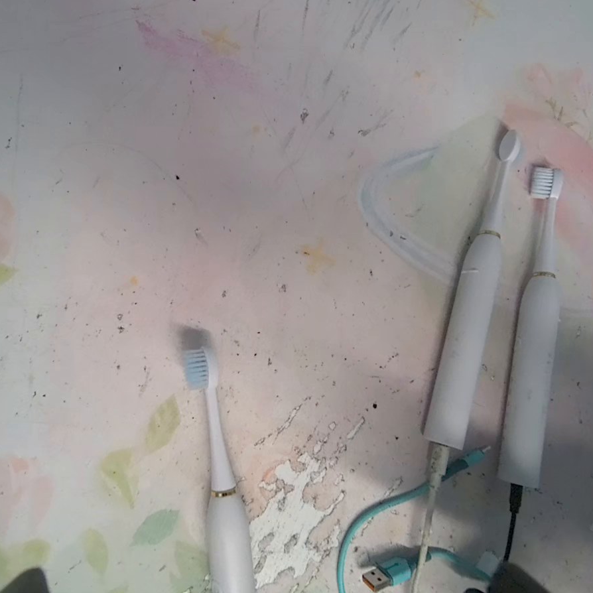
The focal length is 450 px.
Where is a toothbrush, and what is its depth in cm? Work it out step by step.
Location: (542, 295)
Edge pixels: (516, 494), (555, 169)
Size in the image = sqrt((555 - 516)^2 + (494 - 169)^2) = 327 px
True size ≈ 22.2 cm
Depth = focal length * true size / size in the image = 450 * 22.2 / 327 = 30.6 cm
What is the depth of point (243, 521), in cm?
24.5
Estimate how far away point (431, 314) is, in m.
0.303
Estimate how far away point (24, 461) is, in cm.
23.5
